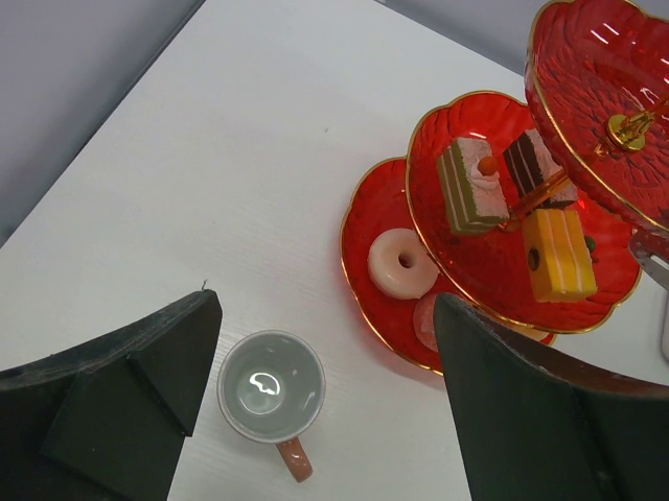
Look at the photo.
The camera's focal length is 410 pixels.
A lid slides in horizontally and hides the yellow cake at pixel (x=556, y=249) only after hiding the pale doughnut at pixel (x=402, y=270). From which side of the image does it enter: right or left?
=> left
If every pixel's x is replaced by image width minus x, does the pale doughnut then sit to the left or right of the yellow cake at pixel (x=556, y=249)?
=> right
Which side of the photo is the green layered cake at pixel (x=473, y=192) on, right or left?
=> right
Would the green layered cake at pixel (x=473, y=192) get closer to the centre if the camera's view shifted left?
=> no
